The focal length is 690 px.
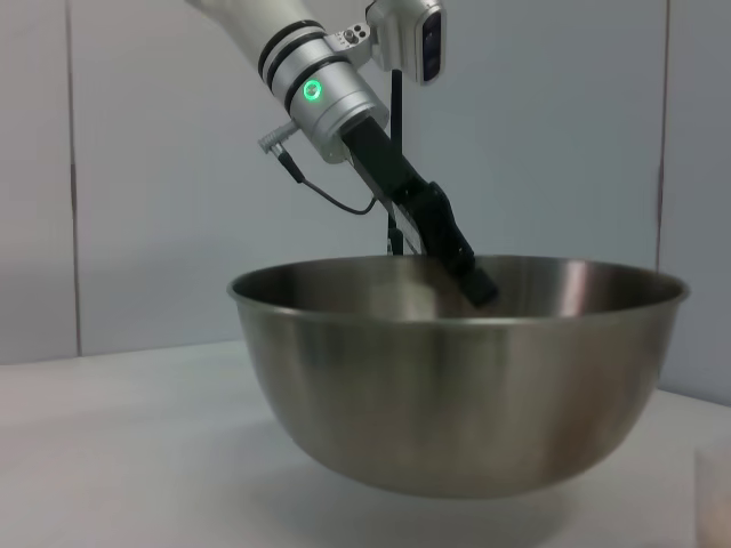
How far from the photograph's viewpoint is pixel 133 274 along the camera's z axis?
80.2cm

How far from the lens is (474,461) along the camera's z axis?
27.3 centimetres

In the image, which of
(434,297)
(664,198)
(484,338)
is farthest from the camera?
(664,198)

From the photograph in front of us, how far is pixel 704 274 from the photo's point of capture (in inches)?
24.37

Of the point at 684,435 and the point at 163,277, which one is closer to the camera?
the point at 684,435

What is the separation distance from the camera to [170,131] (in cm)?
80.3

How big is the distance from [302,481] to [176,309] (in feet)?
1.526

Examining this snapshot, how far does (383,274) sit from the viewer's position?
1.528 feet

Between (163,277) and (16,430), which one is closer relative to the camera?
(16,430)

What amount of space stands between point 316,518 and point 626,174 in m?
0.467

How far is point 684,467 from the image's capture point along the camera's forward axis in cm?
45.8

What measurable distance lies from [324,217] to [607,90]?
0.396 meters

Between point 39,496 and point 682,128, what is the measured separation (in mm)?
576

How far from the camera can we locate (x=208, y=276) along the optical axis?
0.852 metres

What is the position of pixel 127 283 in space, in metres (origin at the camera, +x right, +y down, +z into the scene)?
(-0.283, 0.009, 0.801)

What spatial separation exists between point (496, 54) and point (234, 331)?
0.461 m

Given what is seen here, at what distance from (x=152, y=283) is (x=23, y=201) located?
162 millimetres

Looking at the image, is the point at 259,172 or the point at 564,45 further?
the point at 259,172

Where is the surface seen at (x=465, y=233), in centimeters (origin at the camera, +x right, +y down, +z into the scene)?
(11.5, -5.3, 86.0)

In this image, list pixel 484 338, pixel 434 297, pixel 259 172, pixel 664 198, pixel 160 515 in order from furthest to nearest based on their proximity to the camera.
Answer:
pixel 259 172, pixel 664 198, pixel 434 297, pixel 160 515, pixel 484 338

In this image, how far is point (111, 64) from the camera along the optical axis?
0.758 m

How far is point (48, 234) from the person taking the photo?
74.8 cm

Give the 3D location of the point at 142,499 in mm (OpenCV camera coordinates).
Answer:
(-130, 126, 393)
